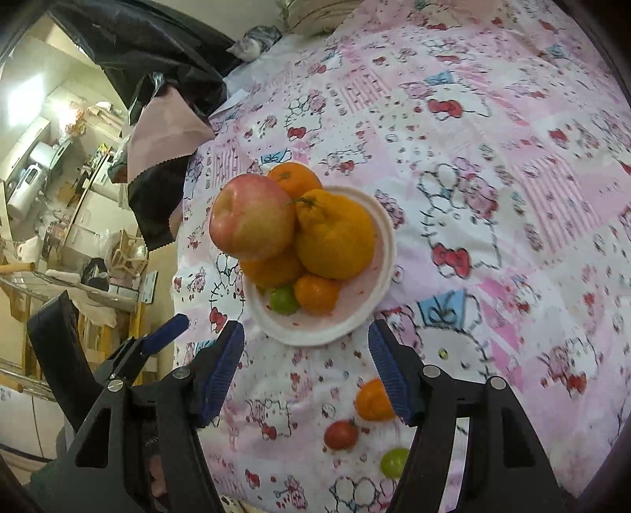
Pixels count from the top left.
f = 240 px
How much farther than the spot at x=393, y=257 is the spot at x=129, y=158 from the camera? Approximately 0.203 meters
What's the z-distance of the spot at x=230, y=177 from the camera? Approximately 0.466 meters
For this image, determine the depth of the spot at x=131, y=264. Approximately 1.792 meters
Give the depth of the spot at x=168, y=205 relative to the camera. Approximately 0.520 meters
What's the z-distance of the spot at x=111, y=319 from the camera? Approximately 1.135 meters
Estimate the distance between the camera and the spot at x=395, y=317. Approximately 0.222 meters
